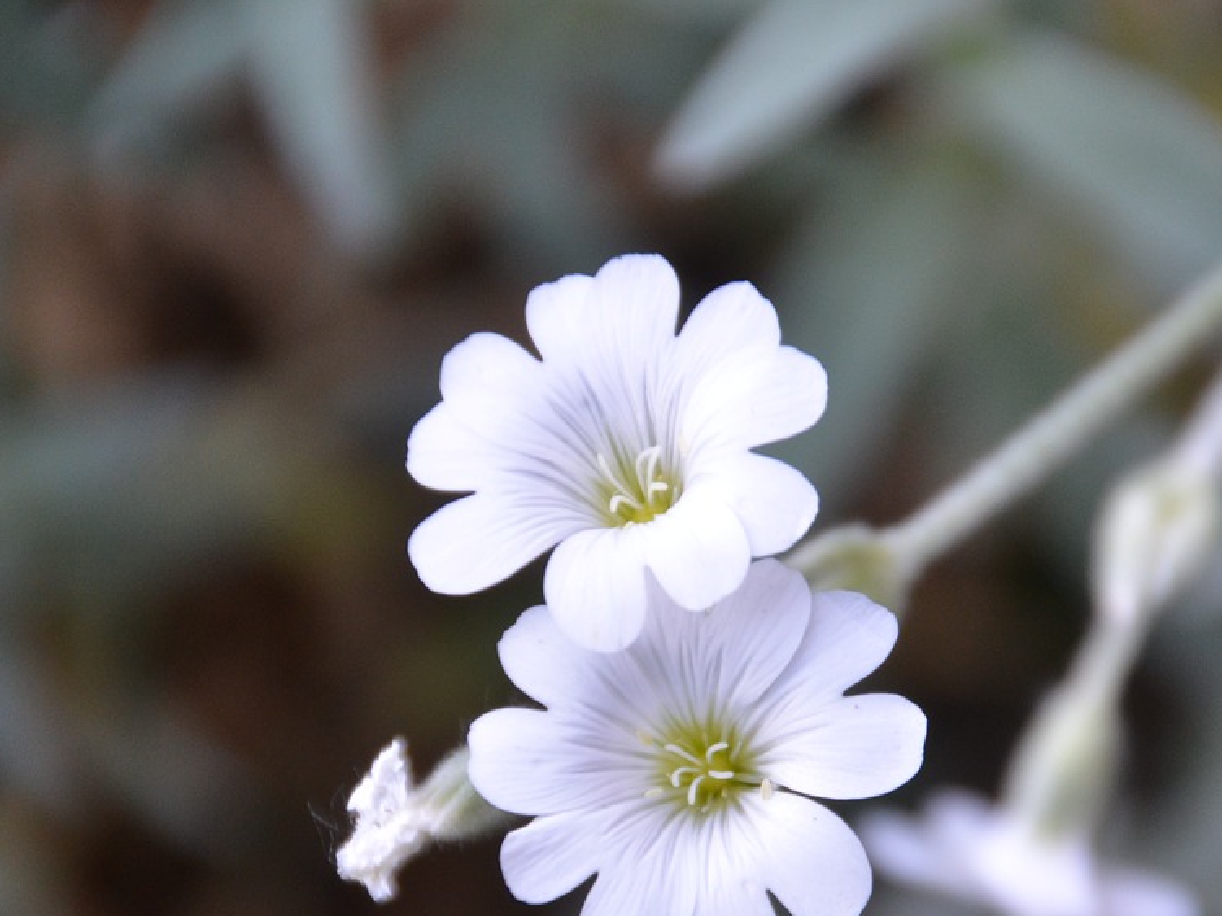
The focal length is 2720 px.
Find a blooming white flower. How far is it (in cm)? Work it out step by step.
Pixel: (698, 772)
Edges: (503, 854), (899, 697)
Apparent span = sqrt((899 - 503)^2 + (854 - 697)^2) = 426 px
True span ≈ 1.7 cm
Depth = focal length * true span / apparent span = 2720 * 1.7 / 426 = 10.9 cm
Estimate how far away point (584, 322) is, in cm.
11.3
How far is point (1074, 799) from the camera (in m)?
0.148
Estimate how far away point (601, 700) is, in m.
0.110
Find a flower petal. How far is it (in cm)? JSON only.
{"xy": [728, 640], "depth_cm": 10.9}
